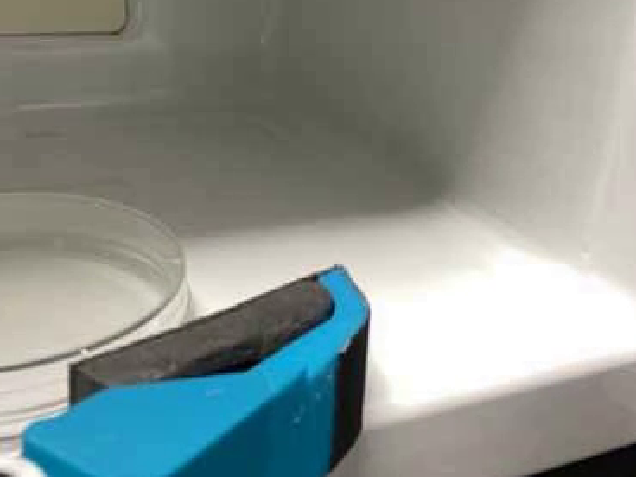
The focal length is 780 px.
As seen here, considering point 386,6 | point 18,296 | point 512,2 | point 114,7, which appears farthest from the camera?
point 114,7

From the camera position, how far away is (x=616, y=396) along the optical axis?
224 mm

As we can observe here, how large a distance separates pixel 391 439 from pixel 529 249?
0.340 ft

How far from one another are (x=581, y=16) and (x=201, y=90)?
250 millimetres

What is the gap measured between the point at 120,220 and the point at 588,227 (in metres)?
0.142

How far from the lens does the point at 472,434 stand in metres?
0.204

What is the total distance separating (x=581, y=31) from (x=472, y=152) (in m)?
0.068

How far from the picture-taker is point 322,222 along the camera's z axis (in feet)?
0.957

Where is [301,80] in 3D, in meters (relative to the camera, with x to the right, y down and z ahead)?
(-0.009, -0.086, 0.420)

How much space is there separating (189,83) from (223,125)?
0.048 meters

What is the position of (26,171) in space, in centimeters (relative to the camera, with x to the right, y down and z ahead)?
(-12.5, -2.8, 32.3)

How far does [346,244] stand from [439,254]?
32 mm

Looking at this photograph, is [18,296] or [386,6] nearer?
[18,296]

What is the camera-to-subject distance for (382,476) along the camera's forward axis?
0.637ft

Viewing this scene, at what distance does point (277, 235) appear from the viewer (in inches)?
10.97

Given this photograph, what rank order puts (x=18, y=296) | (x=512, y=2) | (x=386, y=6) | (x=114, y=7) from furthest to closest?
(x=114, y=7) → (x=386, y=6) → (x=512, y=2) → (x=18, y=296)

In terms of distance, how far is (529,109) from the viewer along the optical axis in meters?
0.261

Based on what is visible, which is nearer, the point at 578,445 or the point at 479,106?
the point at 578,445

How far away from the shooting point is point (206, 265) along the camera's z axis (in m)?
0.253

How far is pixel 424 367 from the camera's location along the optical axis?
0.205 metres

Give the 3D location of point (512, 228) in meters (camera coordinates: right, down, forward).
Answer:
(0.066, -0.003, 0.277)

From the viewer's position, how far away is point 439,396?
19.6 centimetres

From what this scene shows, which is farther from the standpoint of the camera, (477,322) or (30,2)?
(30,2)
